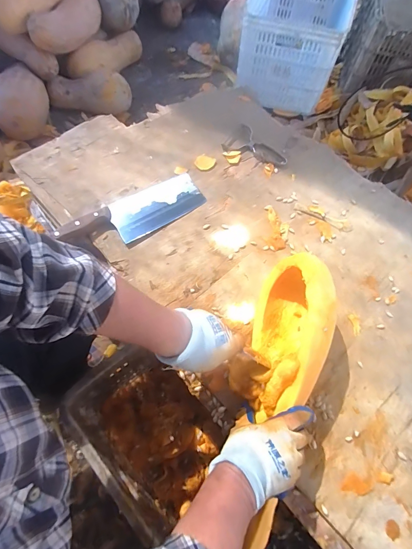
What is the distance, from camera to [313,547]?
65.2 cm

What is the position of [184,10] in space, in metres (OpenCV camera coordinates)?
(-0.120, -1.419, 1.739)

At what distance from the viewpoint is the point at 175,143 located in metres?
0.729

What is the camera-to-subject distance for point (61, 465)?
0.274 m

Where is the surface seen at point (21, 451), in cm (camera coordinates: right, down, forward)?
(-14.5, 13.9, 22.7)

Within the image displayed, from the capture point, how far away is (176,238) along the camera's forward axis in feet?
2.033

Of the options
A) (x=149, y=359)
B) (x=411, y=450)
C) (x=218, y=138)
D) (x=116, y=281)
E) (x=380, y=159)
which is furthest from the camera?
(x=380, y=159)

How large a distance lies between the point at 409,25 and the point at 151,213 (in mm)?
1285

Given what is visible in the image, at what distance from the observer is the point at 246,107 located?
2.658ft

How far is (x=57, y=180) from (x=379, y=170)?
1.110 meters

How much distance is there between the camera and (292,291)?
20.59 inches

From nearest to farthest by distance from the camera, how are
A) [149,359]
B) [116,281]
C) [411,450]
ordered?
1. [116,281]
2. [411,450]
3. [149,359]

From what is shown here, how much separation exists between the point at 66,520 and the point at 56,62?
1433mm

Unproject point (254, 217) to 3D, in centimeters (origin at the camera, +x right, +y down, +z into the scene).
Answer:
(10.2, -12.0, 66.1)

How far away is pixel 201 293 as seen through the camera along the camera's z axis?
56.6 cm

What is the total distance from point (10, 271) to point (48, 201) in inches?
17.37

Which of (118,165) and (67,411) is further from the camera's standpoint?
(118,165)

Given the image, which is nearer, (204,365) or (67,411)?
(204,365)

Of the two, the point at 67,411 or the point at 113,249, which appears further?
the point at 113,249

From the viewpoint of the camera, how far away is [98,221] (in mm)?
604

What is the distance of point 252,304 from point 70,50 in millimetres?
1213

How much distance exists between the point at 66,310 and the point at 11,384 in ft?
0.276

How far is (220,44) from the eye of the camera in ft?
4.733
